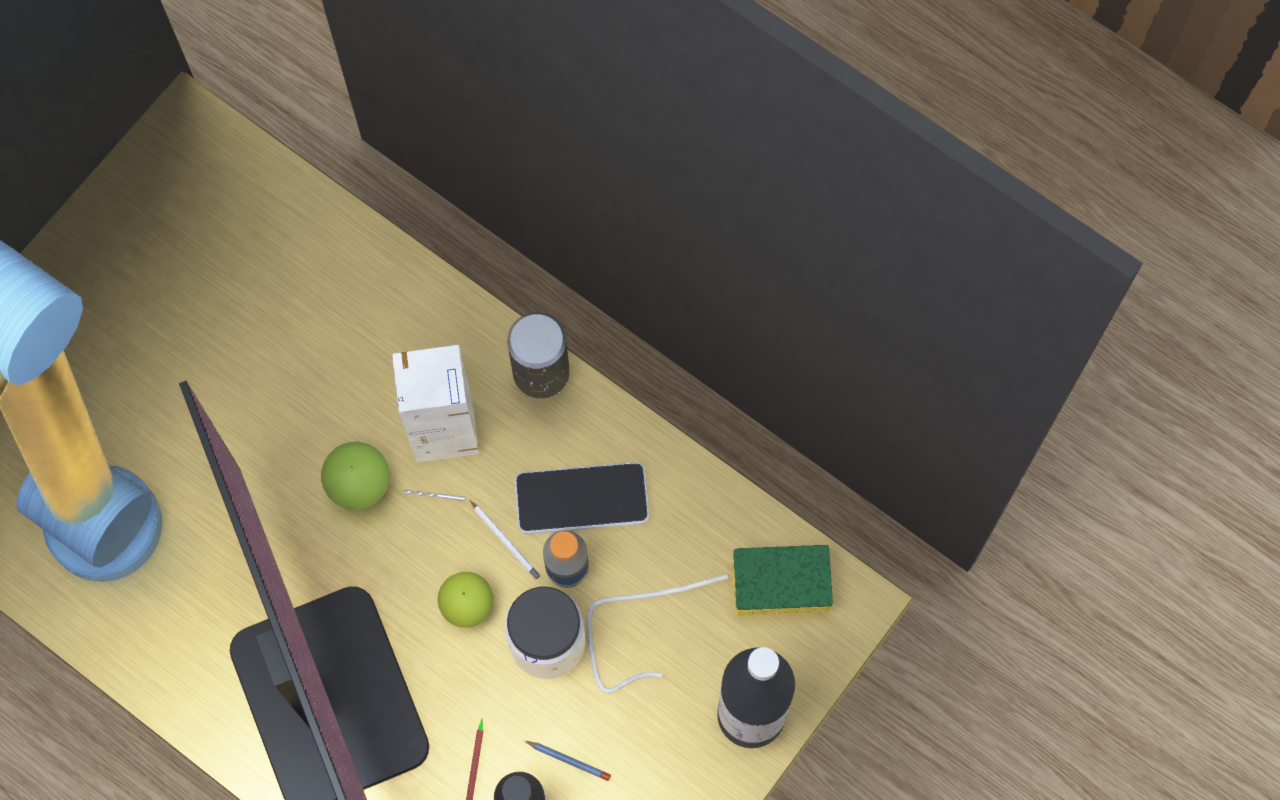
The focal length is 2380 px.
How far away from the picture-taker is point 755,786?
103.36 inches

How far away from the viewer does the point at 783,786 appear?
3.305 meters

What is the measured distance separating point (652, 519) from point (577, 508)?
8.6 centimetres

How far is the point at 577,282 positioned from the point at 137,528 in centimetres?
100.3

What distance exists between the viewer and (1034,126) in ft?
11.806

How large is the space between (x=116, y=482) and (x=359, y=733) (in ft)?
1.256

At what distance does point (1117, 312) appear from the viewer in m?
3.510

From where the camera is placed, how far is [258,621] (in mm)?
2683

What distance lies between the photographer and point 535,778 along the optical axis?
8.249 ft

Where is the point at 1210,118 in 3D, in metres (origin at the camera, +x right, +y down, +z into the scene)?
(0.861, -0.425, 3.601)

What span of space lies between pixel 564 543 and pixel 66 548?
1.854 ft

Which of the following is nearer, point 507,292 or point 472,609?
point 472,609

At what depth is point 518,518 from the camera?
2709 mm

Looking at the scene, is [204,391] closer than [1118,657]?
Yes

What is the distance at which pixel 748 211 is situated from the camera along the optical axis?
276.2cm

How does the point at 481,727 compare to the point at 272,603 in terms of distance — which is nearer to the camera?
the point at 272,603

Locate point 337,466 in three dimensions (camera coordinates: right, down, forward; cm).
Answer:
(-33.8, 7.4, 266.4)
